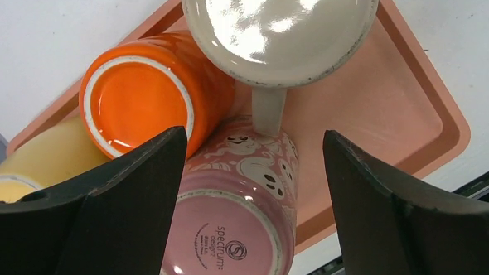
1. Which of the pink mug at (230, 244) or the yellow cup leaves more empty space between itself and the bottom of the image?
the yellow cup
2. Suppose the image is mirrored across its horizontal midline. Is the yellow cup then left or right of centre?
left
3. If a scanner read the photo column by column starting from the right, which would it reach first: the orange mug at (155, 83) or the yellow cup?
the orange mug
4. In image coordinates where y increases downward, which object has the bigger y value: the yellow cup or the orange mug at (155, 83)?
the yellow cup
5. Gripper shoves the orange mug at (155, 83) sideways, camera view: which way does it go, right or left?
left
